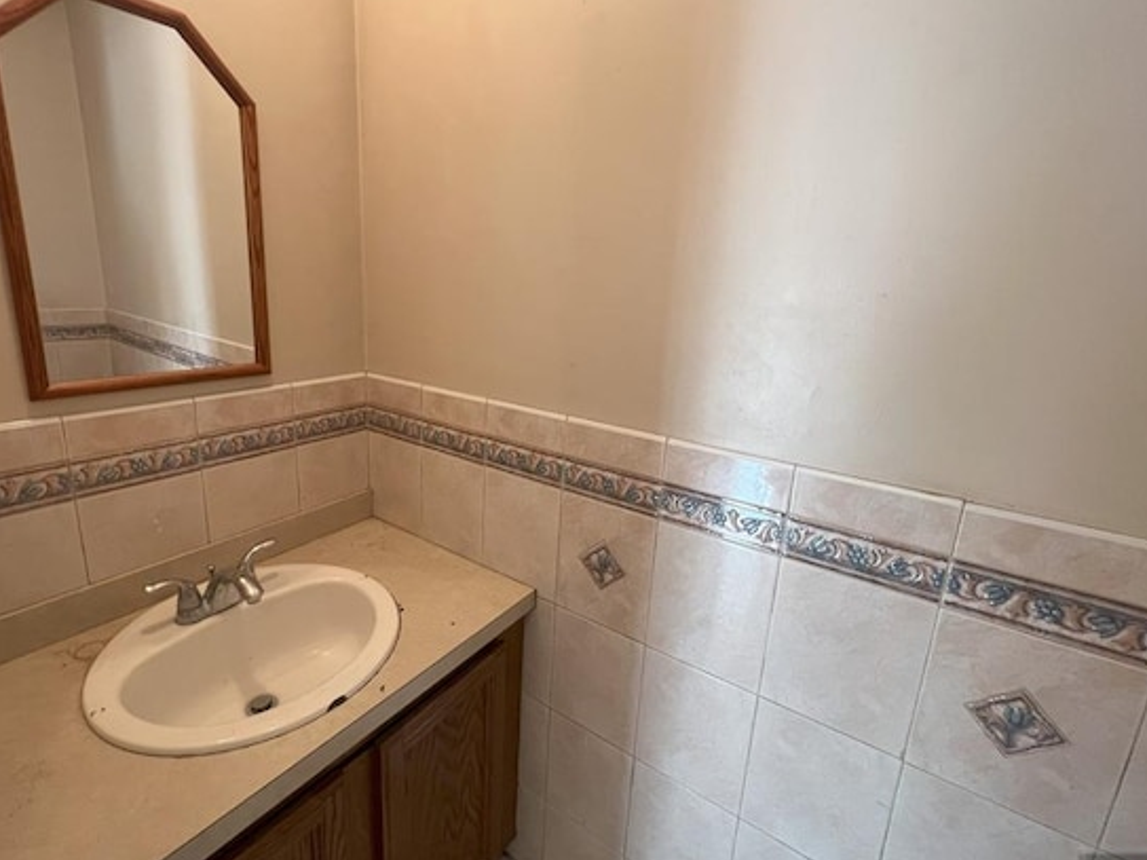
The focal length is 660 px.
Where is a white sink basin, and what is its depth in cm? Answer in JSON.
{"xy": [243, 664], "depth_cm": 107.3}
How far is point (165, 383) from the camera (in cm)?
103.1
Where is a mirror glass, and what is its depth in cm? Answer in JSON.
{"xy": [123, 197], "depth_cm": 97.5}
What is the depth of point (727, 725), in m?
0.96
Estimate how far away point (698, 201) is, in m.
0.87
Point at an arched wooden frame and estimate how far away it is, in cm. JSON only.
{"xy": [11, 191], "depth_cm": 84.3}
